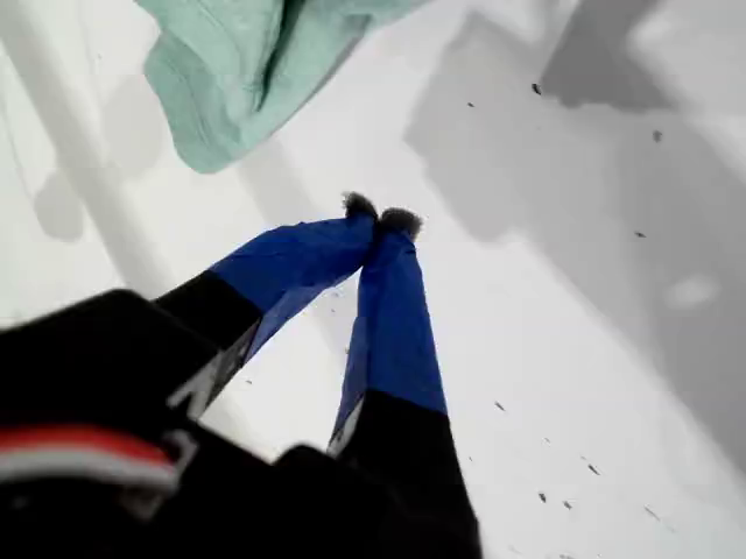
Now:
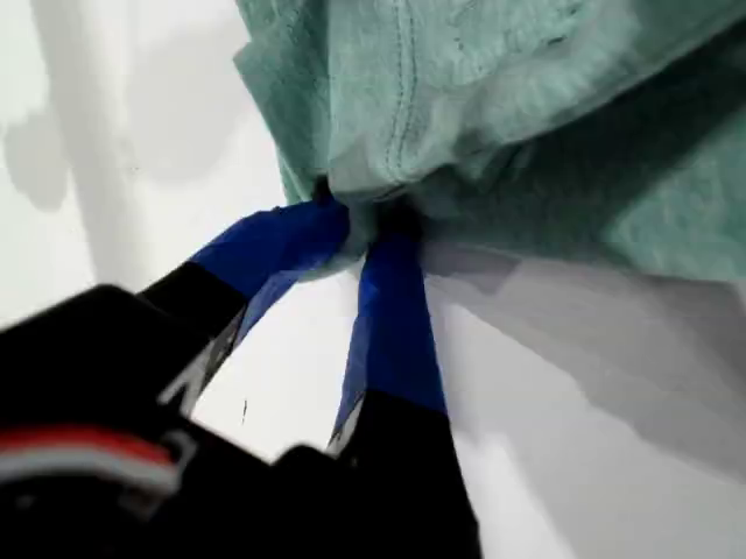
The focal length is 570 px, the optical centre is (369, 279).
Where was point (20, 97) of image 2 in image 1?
[43, 172]
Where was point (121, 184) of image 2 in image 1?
[123, 195]
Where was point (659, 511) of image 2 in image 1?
[447, 204]
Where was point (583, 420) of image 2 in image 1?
[398, 175]
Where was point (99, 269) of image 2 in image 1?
[123, 276]
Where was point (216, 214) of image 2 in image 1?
[184, 177]
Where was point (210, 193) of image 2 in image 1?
[177, 164]
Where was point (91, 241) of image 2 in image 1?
[113, 256]
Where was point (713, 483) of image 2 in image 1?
[458, 167]
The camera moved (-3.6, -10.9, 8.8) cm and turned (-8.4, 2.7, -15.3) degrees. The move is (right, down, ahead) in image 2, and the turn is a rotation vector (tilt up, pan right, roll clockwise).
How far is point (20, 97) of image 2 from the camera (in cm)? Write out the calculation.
Match in image 1: (43, 172)
Lens distortion: small
With the camera's turn undone = (43, 172) rotated by (8.4, -2.7, 15.3) degrees = (43, -16)
Parallax in y = -16 - 97 = -113 px
Pixels from centre = -16 - 279 = -295 px
Depth = (focal length × move down - pixels from centre × move ahead) / parallax = (570 × (-10.9) - (-295) × 8.8) / (-113) = (-6213 - (-2596)) / (-113) = -3617 / (-113) = 32.0 cm
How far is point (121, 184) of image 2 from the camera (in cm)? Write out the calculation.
Match in image 1: (123, 195)
Lens distortion: small
With the camera's turn undone = (123, 195) rotated by (8.4, -2.7, 15.3) degrees = (124, 34)
Parallax in y = 34 - 184 = -150 px
Pixels from centre = 34 - 279 = -245 px
Depth = (focal length × move down - pixels from centre × move ahead) / parallax = (570 × (-10.9) - (-245) × 8.8) / (-150) = (-6213 - (-2156)) / (-150) = -4057 / (-150) = 27.0 cm
